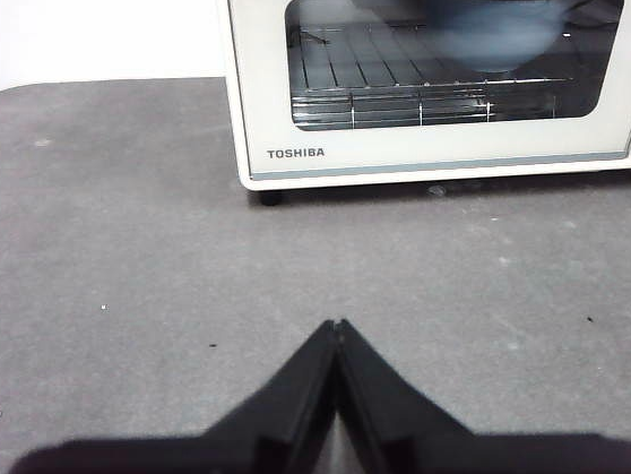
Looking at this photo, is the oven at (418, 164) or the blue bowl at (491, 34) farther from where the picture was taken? the oven
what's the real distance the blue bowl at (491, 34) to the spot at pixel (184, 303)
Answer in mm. 256 millimetres
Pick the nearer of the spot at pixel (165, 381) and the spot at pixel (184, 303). the spot at pixel (165, 381)
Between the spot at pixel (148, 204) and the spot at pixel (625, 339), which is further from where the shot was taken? the spot at pixel (148, 204)
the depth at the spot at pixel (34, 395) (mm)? 260 millimetres
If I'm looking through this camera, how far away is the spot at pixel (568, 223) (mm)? 370 millimetres
